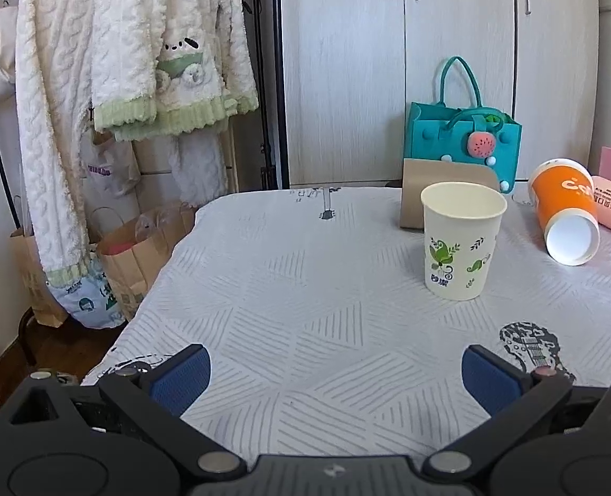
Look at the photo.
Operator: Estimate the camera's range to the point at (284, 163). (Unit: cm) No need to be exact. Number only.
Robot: 103
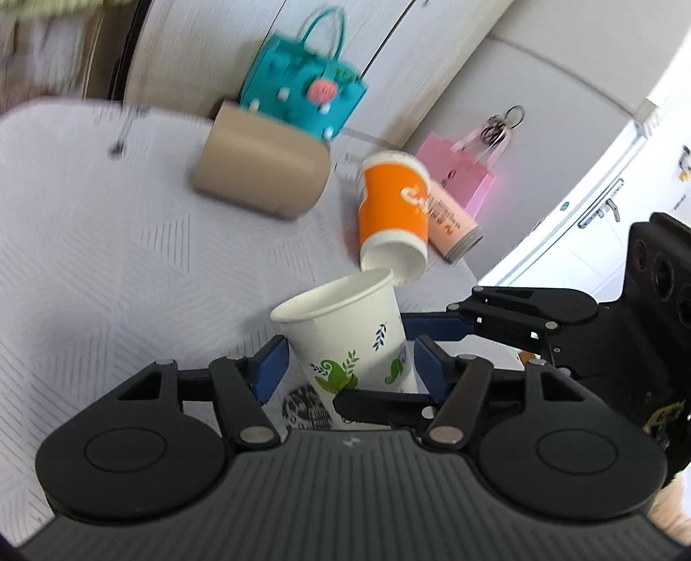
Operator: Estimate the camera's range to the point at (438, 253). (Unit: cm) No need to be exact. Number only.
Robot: 41
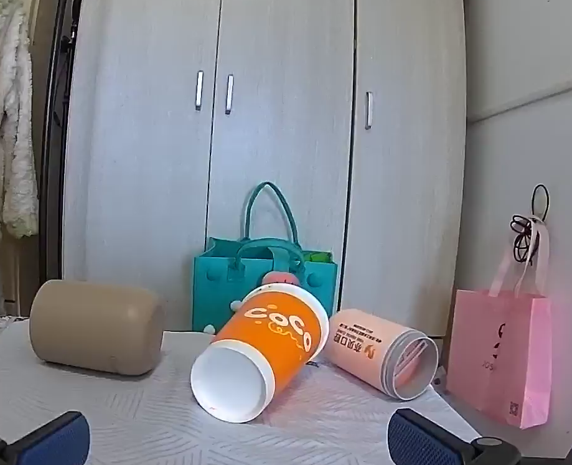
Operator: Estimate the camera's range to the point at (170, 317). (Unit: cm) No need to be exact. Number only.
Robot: 107
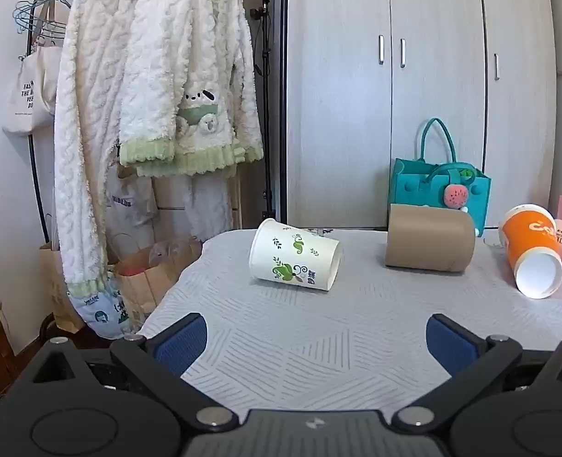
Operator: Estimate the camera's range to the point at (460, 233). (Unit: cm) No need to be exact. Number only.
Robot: 34
